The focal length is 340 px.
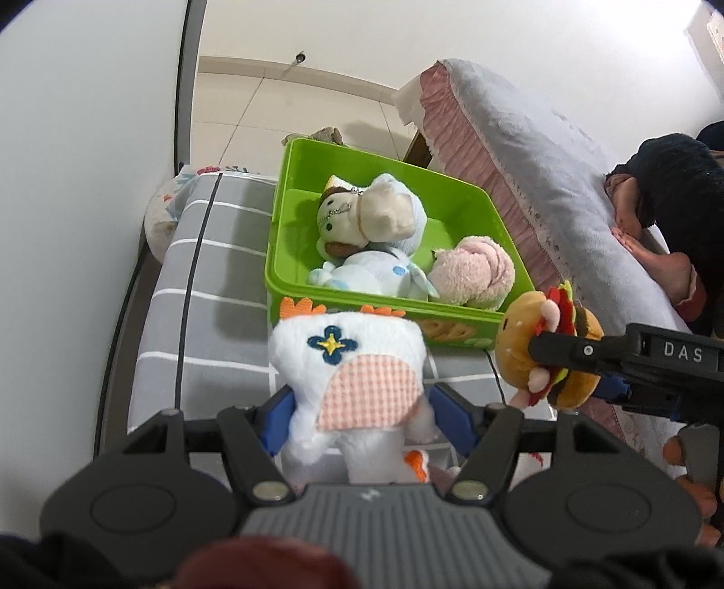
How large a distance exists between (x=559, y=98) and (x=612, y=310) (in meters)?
1.728

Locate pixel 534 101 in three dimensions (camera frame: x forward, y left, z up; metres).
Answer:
(0.795, -0.506, 0.655)

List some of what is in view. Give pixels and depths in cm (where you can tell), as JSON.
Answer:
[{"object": "white plush chicken", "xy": [353, 375], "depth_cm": 13.6}, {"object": "grey checked cushion", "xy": [212, 307], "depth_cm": 24.9}, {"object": "hamburger", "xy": [520, 338], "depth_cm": 18.9}, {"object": "green plastic bin", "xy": [280, 227]}]

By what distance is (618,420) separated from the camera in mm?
329

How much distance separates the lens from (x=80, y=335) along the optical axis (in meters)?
0.282

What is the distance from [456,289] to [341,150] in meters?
0.195

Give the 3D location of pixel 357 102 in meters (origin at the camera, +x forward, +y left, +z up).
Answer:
(1.337, 0.054, 0.981)

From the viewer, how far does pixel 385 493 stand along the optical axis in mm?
60

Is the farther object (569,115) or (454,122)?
(569,115)

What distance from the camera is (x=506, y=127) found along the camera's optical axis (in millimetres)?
595

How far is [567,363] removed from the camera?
15.6 cm

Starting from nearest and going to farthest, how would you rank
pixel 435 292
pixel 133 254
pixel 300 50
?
pixel 435 292 < pixel 133 254 < pixel 300 50

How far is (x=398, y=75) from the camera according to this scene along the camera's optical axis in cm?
132.3

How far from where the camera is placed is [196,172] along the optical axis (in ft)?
1.716

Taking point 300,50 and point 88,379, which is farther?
point 300,50

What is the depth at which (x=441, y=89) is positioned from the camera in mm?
816

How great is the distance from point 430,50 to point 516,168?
3.786ft

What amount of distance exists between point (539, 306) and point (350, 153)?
262 mm
